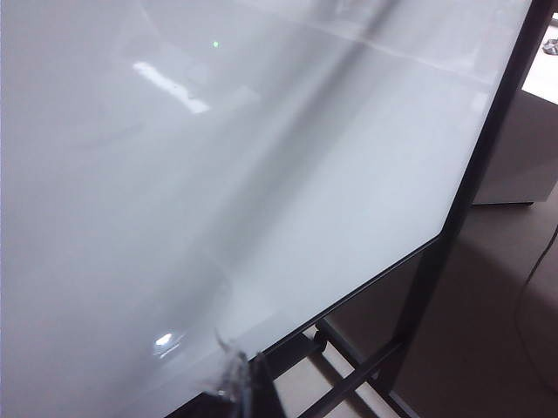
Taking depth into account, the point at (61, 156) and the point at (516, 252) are 1710 millimeters apart.
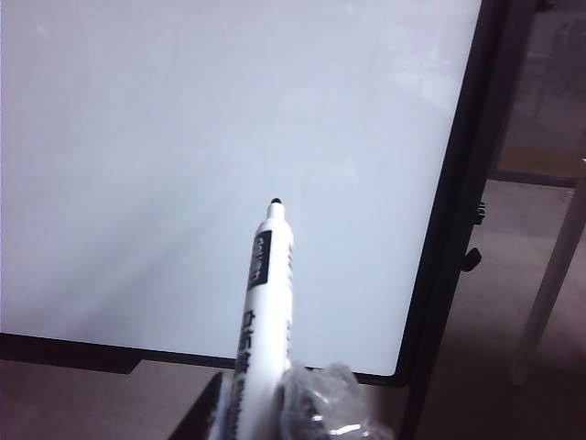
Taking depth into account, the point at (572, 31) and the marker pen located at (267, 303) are 3196 millimeters apart.
